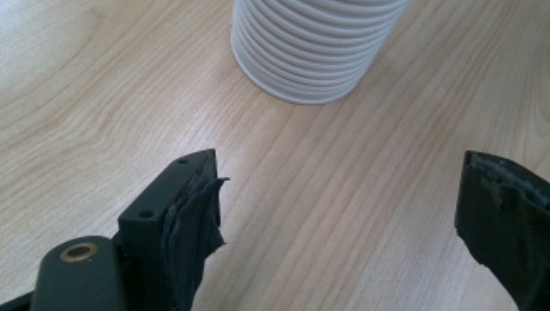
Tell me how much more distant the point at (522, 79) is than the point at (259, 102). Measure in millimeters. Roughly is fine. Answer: The depth gap between the point at (259, 102) and the farther point at (522, 79) is 43mm.
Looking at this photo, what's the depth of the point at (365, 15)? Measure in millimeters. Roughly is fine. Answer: The photo places the point at (365, 15) at a depth of 131mm.
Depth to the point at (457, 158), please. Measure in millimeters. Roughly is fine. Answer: The distance between the lens and the point at (457, 158) is 183mm.
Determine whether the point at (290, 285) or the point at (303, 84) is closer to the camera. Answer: Of the point at (290, 285) and the point at (303, 84), nearest the camera position is the point at (290, 285).
